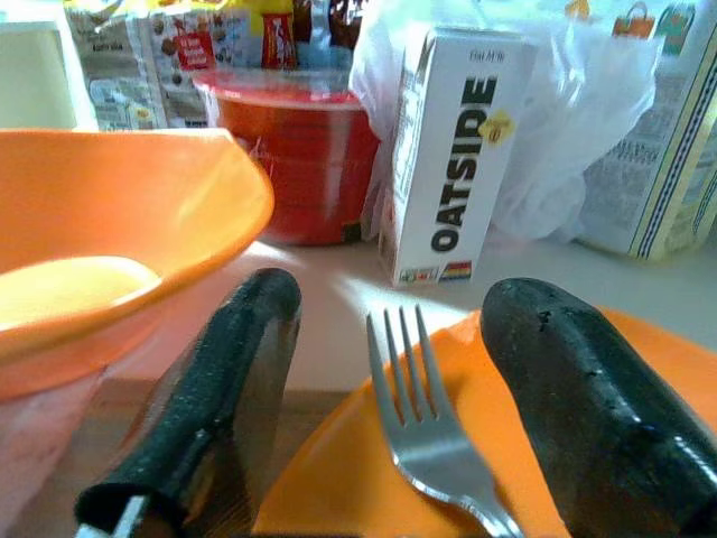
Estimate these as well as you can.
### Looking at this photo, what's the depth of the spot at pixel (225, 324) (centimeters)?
It's roughly 7.4 cm from the lens.

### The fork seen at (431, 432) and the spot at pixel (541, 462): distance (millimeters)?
It comes to 63 mm.

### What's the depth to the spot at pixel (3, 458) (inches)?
Somewhere near 5.3 in.

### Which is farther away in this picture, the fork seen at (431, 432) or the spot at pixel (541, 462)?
The fork seen at (431, 432) is more distant.

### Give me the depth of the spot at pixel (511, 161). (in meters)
That's 0.211 m.

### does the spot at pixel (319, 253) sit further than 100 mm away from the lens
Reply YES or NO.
YES.

